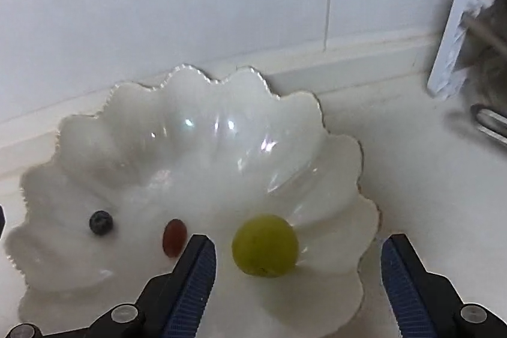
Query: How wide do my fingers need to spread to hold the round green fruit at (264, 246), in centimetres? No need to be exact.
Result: Best guess: 5 centimetres.
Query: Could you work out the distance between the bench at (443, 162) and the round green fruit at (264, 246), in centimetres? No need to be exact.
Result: They're about 21 centimetres apart.
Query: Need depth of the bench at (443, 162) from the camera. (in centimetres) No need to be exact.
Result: Close to 36 centimetres.
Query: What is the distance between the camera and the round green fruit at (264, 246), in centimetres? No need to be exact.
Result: It's roughly 25 centimetres from the lens.
